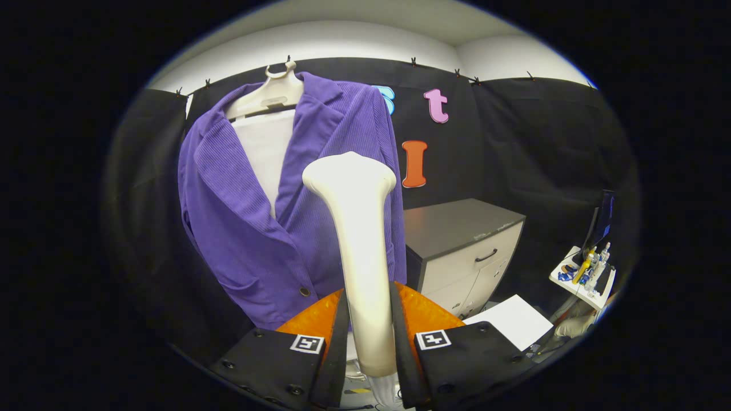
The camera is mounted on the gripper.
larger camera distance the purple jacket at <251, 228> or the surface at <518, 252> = the surface at <518, 252>
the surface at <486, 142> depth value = 43.8 in
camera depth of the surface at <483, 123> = 42.5 in
